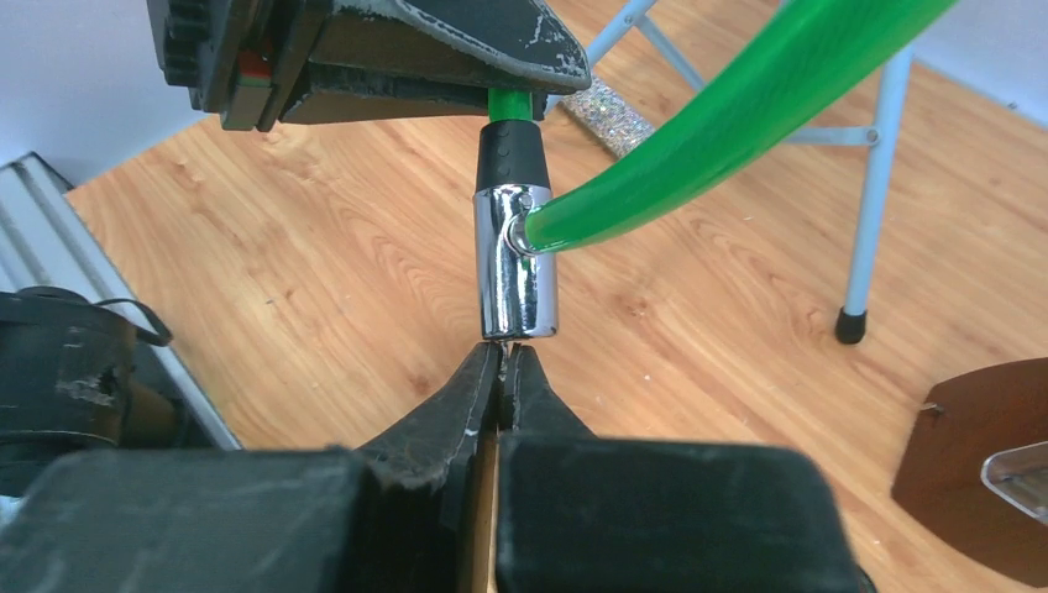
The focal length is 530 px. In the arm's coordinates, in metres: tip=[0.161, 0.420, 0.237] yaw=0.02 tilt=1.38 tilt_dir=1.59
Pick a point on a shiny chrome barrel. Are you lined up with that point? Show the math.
Shiny chrome barrel: pixel (517, 260)
Where the gripper would land, going straight down: (497, 357)
Error right in the picture ≈ 0.005 m
Error up in the picture ≈ 0.011 m
Picture right, in the arm's axes = (cos(yaw), sin(yaw)) = (cos(0.02), sin(0.02)) = (1.000, 0.020)
Picture up, in the arm's axes = (-sin(yaw), cos(yaw)) = (-0.020, 1.000)
Move = error right · picture right + error up · picture up = 0.005 · (1.000, 0.020) + 0.011 · (-0.020, 1.000) = (0.005, 0.011) m
New position = tip + move = (0.161, 0.420) + (0.005, 0.011) = (0.166, 0.431) m
Length of the move = √(0.005² + 0.011²) = 0.012 m
Lined up (within 0.02 m)? 0.012 < 0.02, so yes
